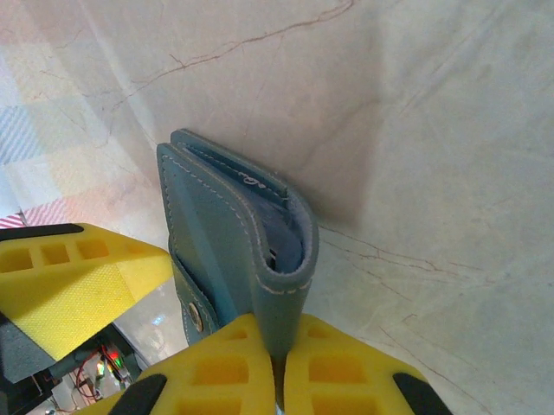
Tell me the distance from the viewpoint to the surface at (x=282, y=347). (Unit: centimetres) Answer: 7.1
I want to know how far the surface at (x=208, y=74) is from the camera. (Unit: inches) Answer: 3.9
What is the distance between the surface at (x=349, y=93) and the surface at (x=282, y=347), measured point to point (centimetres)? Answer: 5.4
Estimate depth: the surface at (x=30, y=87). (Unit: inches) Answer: 9.1
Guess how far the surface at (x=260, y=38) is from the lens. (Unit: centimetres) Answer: 8.0
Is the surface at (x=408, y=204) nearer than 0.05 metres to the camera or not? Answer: No.
